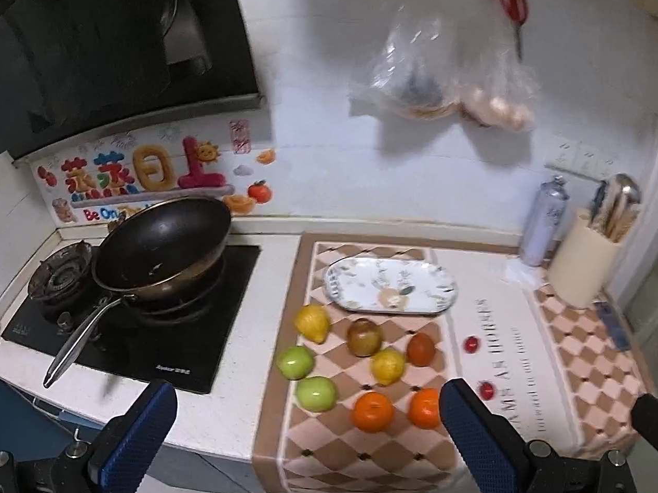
Does the black wok come after or before the image centre in a right-to-left scan?

After

In the sentence 'the green fruit located at [294, 362] is ___ than the plate located at [358, 283]', which word makes the sentence true, bigger or smaller?

Smaller

Viewing this photo on a small screen that starts at the top and scrolls down, which of the small orange located at [372, 414] or the black wok comes into view first?

The black wok

With only leftward moves allowed in the camera's view, which of the black wok or the small orange located at [372, 414] should be moved to close the gap between them?

The small orange

